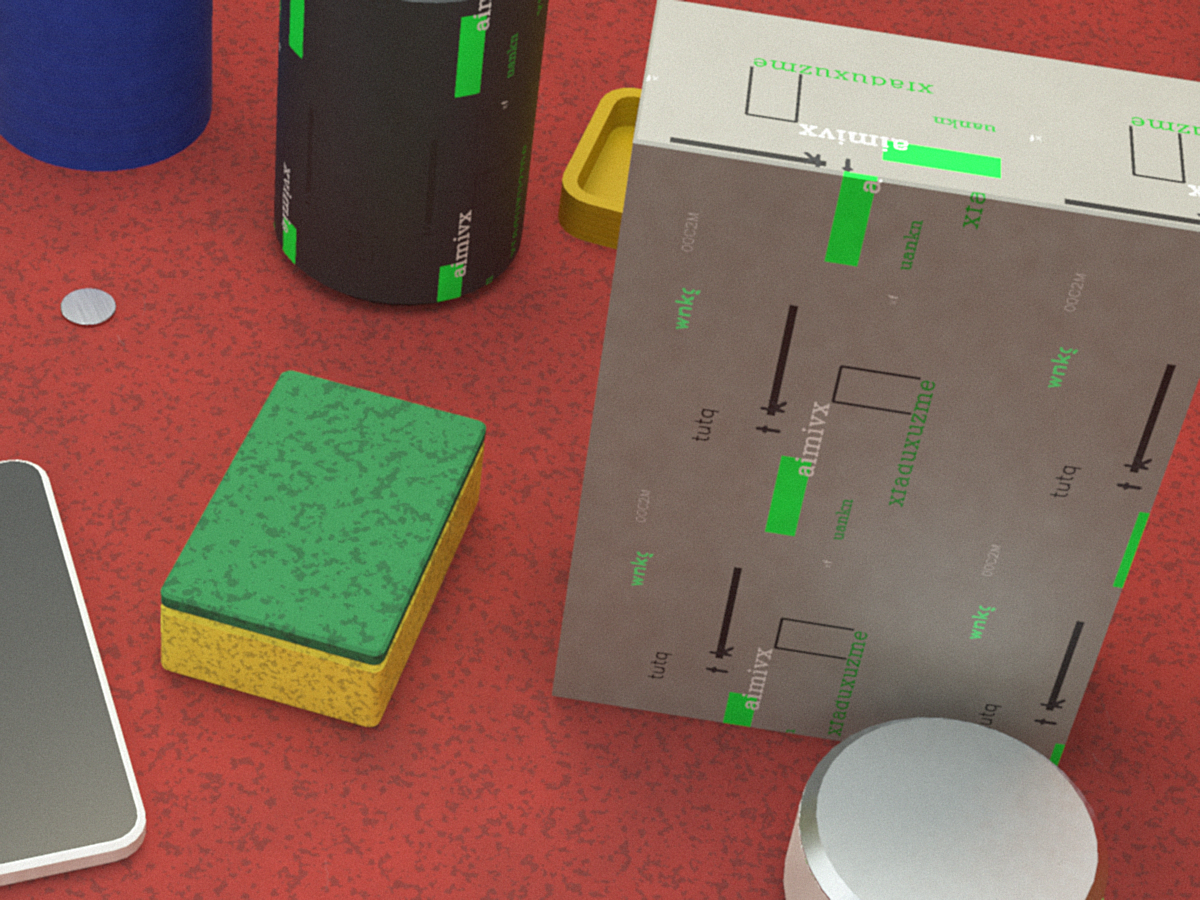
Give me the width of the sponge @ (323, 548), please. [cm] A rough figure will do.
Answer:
around 7 cm
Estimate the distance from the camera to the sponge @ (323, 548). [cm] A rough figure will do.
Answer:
around 74 cm
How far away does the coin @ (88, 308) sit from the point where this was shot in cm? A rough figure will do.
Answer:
around 85 cm
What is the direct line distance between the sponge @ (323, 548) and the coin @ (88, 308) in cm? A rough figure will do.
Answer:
around 16 cm
